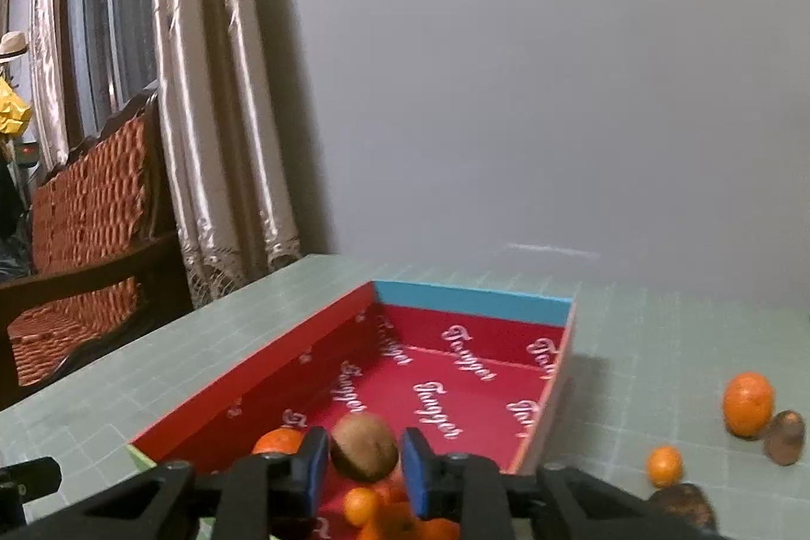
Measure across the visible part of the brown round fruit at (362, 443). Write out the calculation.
Physical size ≈ 2.4 cm
Opposite edges: (358, 412), (369, 485)
Size in the image = sqrt((369 - 358)^2 + (485 - 412)^2) = 74 px
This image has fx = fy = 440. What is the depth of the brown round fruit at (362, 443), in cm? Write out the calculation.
Depth = focal length * physical size / size in the image = 440 * 2.4 / 74 = 14.3 cm
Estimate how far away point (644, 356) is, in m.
0.306
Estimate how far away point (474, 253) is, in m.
0.597
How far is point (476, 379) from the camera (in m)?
0.313
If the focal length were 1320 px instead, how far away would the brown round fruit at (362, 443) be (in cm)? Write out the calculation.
Depth = focal length * physical size / size in the image = 1320 * 2.4 / 74 = 42.8 cm
